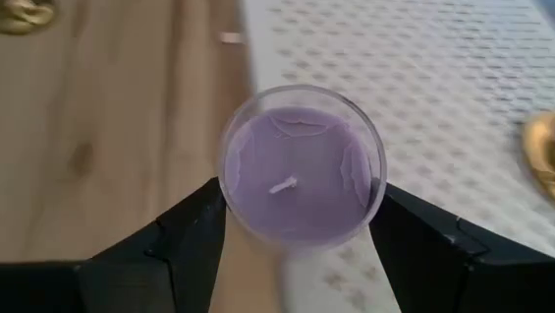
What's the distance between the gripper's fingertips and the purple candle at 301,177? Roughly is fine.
0.01 meters
